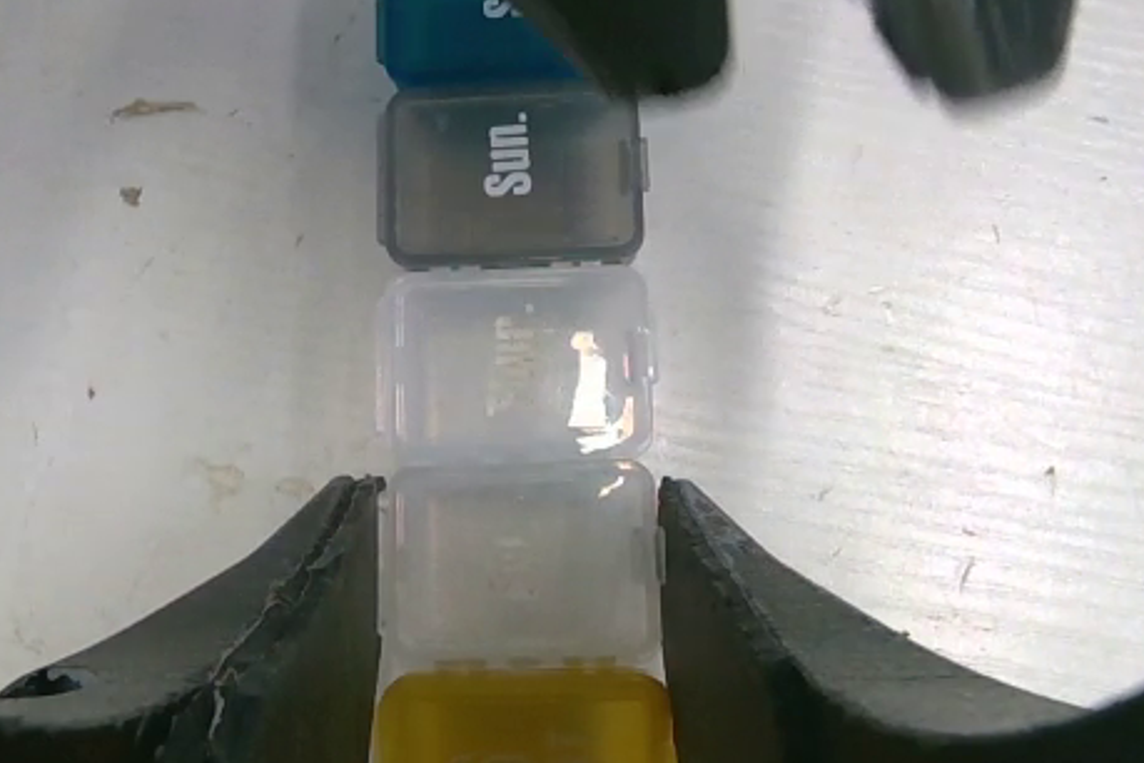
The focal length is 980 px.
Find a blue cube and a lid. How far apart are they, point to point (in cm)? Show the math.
Blue cube: pixel (449, 28), depth ≈ 14.8 cm
Lid: pixel (519, 365), depth ≈ 14.3 cm
Offset in the image plane ≈ 5.2 cm
Depth offset = 14.8 - 14.3 = 0.5 cm
Total distance = sqrt(offset in the image plane^2 + depth offset^2) = sqrt(5.2^2 + 0.5^2) = 5.2 cm
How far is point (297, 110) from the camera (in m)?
0.172
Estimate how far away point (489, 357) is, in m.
0.144
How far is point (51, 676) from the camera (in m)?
0.075
